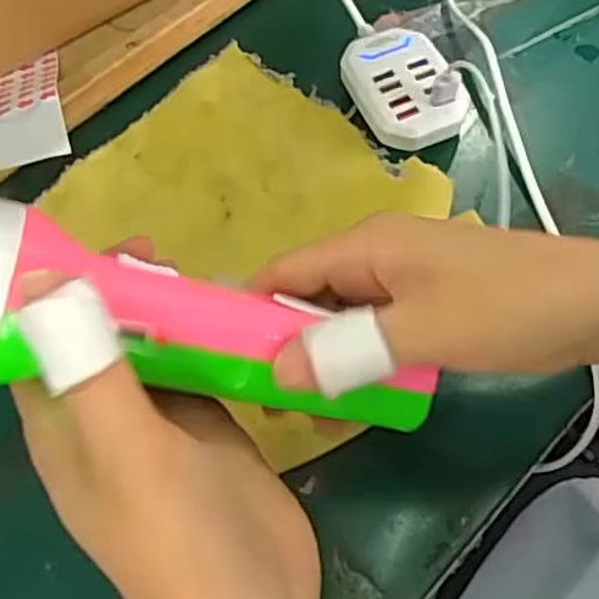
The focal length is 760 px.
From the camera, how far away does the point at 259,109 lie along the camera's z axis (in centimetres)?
41.7

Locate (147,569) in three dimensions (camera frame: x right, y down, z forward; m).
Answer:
(-0.039, 0.068, 0.200)

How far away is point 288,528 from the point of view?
0.229 metres

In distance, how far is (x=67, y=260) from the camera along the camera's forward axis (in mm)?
224

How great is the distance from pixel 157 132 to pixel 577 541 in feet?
1.098

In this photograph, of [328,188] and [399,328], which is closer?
[399,328]

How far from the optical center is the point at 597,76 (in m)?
0.427

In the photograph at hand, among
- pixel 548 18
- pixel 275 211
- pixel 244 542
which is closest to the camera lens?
pixel 244 542

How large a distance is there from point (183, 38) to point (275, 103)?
0.069 meters

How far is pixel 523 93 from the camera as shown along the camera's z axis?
41.9 centimetres

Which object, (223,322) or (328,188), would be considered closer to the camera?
(223,322)

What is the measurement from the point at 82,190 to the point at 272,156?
10.3 cm

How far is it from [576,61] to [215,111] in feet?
0.689

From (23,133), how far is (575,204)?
0.291 metres

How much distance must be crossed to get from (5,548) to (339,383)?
183 millimetres

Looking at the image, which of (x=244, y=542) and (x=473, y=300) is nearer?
(x=244, y=542)

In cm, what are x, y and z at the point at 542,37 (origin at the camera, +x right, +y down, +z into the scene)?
(14.2, -15.5, 43.6)

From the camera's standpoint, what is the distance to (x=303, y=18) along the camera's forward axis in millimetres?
462

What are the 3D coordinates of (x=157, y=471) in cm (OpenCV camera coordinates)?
(-3.6, 4.2, 19.4)

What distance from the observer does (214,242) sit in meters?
0.379

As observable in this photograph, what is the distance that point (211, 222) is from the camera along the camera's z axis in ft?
1.267

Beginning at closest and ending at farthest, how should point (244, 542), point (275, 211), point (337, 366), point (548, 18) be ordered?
point (244, 542) → point (337, 366) → point (275, 211) → point (548, 18)

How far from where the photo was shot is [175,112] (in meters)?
0.414
